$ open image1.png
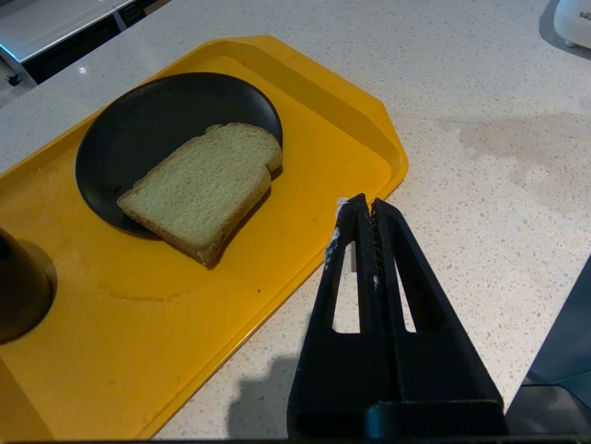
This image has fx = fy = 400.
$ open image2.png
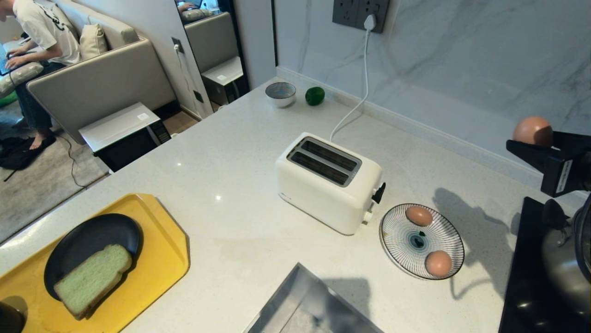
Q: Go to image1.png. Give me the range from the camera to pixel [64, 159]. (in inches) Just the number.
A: 17.7
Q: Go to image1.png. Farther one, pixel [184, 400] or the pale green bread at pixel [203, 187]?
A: pale green bread at pixel [203, 187]
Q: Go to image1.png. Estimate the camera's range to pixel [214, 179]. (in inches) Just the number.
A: 14.6
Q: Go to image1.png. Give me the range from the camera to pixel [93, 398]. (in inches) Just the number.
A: 12.6
